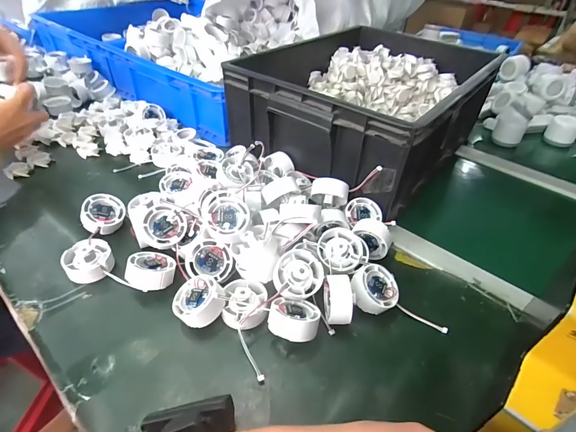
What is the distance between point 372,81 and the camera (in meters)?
0.735

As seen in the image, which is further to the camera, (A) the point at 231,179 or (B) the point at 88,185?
(B) the point at 88,185

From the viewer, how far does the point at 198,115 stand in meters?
0.687

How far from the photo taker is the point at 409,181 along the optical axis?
1.727 ft

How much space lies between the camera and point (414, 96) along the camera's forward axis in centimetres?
75.4

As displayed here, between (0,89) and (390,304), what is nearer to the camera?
(390,304)

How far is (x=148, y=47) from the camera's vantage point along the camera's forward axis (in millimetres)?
745

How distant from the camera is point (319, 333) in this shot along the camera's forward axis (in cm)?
38.4

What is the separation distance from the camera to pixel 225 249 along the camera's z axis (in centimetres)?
42.4

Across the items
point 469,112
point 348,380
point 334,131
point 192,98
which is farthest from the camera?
point 469,112

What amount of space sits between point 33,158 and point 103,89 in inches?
11.66

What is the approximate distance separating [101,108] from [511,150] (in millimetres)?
933

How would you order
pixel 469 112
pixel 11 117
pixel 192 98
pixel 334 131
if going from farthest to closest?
pixel 469 112 → pixel 192 98 → pixel 11 117 → pixel 334 131

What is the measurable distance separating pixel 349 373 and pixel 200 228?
0.250 m

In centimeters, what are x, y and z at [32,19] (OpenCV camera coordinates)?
(-72.1, -55.6, 95.9)

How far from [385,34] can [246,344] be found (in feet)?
2.525

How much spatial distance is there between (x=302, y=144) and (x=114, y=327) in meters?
0.401

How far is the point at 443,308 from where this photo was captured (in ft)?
1.353

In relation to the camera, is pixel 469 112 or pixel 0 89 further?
pixel 469 112

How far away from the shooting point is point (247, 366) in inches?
13.73

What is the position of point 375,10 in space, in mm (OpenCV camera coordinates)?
(233, -546, 903)

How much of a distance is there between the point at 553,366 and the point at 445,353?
11.2 centimetres

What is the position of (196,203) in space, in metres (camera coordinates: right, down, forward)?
(-0.122, -0.017, 0.452)
